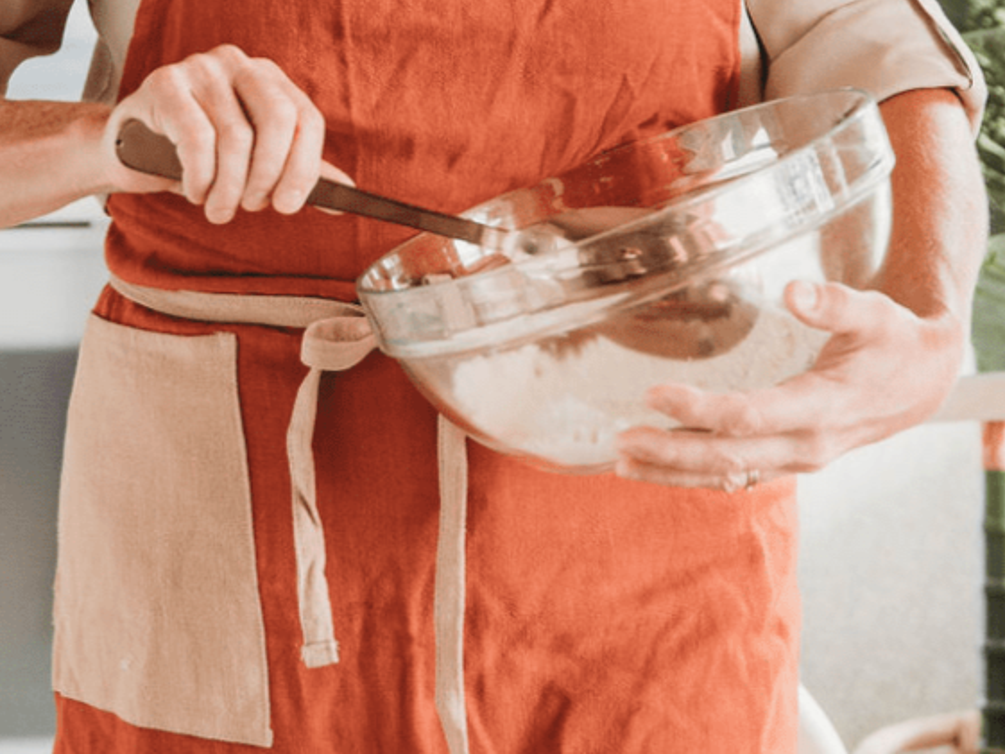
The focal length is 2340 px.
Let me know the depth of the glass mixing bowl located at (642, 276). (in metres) 0.981 m
